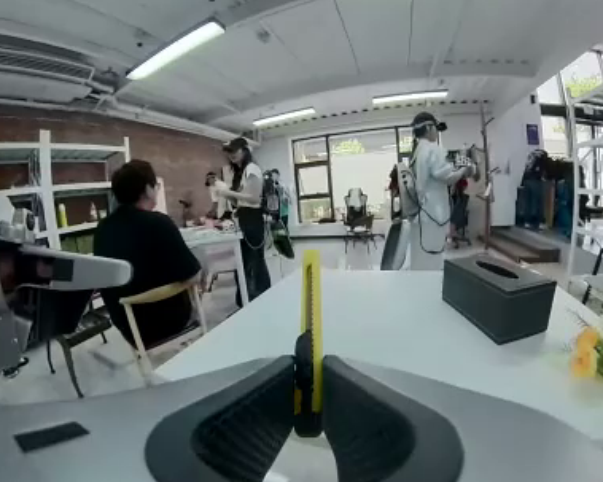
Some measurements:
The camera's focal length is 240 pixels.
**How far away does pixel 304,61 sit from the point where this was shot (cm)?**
Close to 277.9 centimetres.

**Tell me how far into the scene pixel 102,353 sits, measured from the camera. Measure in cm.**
Its depth is about 153.7 centimetres.

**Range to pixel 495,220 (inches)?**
I'd estimate 159.8 inches.

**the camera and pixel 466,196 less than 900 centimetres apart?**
yes

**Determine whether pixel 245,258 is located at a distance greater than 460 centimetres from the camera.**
no

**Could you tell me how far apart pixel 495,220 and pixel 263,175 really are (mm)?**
~4723 millimetres

